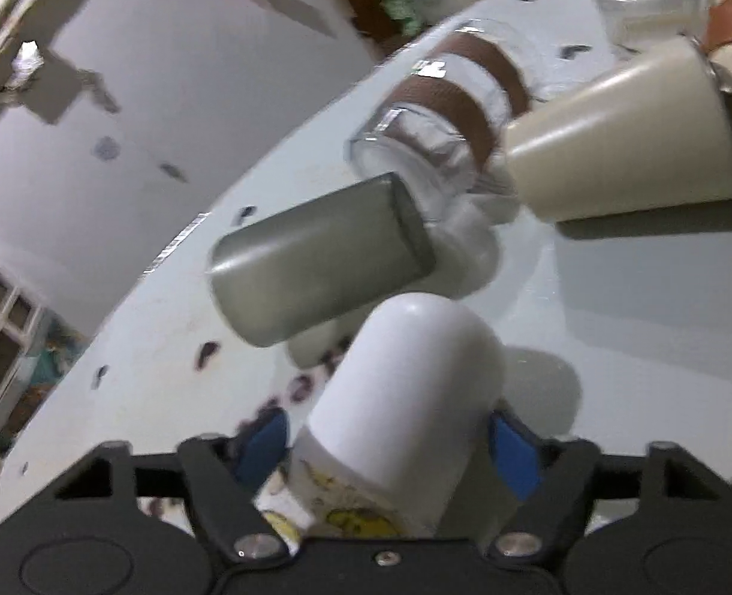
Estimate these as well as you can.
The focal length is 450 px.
Looking at the spot at (165, 367) and the spot at (276, 376), what sits nearer the lens is the spot at (276, 376).
The spot at (493, 559) has a depth from the camera of 5 centimetres.
The nearer to the camera, of the spot at (614, 143) and the spot at (270, 239), is the spot at (614, 143).
The nearer to the camera, of the spot at (661, 115) and the spot at (200, 167), is the spot at (661, 115).
Straight-line distance, the spot at (276, 376) to the spot at (493, 559): 23 centimetres.
